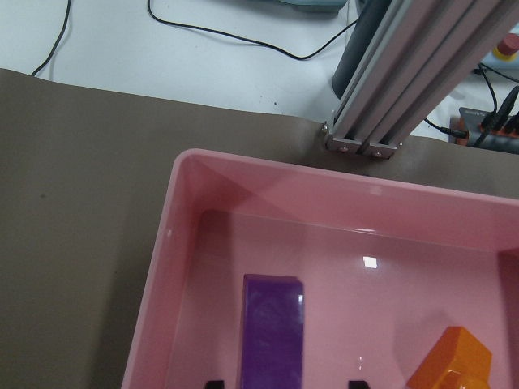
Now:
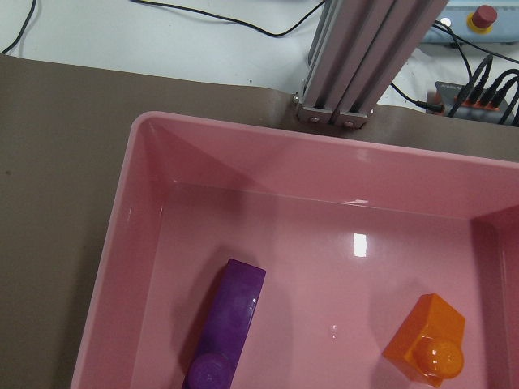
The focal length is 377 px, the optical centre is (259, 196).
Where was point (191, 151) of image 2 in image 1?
[226, 183]
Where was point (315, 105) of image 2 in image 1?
[345, 136]
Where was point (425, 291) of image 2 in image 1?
[451, 323]
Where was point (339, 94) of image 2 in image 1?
[369, 127]
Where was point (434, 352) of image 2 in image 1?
[462, 387]
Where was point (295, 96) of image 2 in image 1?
[324, 126]
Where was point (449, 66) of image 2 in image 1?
[473, 91]
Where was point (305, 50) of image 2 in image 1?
[329, 73]
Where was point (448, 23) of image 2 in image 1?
hidden
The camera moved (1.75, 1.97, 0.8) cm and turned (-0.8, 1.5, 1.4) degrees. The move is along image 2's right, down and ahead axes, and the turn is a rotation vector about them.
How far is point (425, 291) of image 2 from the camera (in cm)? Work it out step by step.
Match in image 1: (451, 323)
Lens distortion: small
Without the rotation = (451, 323) rotated by (0.8, -1.5, -1.4) degrees = (441, 311)
Disparity in y = 311 - 291 = 20 px
Pixels from centre = 311 - 196 = 115 px
Depth = (focal length * move down - pixels from centre * move ahead) / disparity = (377 * 1.97 - 115 * 0.8) / 20 = (742.69 - 92) / 20 = 650.69 / 20 = 32.5 cm
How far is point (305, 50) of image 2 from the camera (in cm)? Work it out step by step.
Match in image 1: (329, 73)
Lens distortion: small
Without the rotation = (329, 73) rotated by (0.8, -1.5, -1.4) degrees = (316, 66)
Disparity in y = 66 - 50 = 16 px
Pixels from centre = 66 - 196 = -130 px
Depth = (focal length * move down - pixels from centre * move ahead) / disparity = (377 * 1.97 - (-130) * 0.8) / 16 = (742.69 - (-104)) / 16 = 846.69 / 16 = 52.9 cm
